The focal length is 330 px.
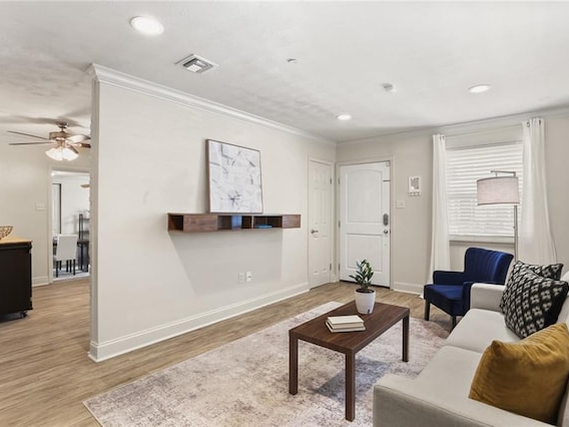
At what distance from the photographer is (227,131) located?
3.90 metres

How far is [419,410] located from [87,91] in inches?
150

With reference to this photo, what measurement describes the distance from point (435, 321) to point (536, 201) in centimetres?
188

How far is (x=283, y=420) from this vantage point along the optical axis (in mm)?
1920

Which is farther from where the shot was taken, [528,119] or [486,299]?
[528,119]

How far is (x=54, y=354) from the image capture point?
115 inches

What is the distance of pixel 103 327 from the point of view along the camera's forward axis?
2.82 m

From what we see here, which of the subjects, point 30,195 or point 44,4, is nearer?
point 44,4

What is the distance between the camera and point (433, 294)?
3354 mm

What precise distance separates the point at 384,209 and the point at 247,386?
12.1 feet

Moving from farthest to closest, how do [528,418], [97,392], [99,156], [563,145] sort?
[563,145], [99,156], [97,392], [528,418]

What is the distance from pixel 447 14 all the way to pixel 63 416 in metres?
3.39

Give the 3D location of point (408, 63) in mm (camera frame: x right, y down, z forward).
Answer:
(1018, -1230, 2652)

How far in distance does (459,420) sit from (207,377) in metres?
1.90

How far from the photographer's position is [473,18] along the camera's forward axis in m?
2.02

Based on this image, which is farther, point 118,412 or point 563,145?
point 563,145

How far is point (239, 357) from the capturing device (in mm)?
2764

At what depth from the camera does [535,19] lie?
2.01 metres

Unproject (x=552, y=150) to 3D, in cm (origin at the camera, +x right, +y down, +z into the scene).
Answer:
(320, -75, 380)

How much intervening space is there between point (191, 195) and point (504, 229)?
3.93 m

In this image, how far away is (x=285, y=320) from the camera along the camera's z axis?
3716 mm

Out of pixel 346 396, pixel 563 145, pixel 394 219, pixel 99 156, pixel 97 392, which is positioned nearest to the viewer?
pixel 346 396

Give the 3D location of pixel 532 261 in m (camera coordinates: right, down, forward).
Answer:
(2.96, 0.57, 3.81)
